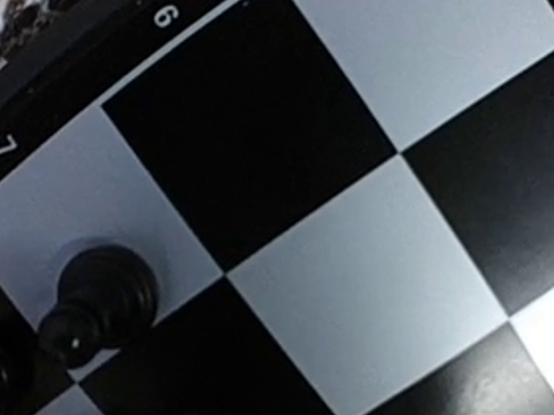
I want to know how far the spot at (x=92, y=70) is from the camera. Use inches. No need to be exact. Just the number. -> 4
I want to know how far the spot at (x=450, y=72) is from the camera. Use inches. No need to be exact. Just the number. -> 4
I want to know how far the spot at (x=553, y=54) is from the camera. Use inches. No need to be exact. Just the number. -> 4
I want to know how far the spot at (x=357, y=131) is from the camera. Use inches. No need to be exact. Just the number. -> 4
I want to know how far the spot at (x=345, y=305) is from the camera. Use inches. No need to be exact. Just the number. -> 4
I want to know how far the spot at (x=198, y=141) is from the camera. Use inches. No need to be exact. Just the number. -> 4
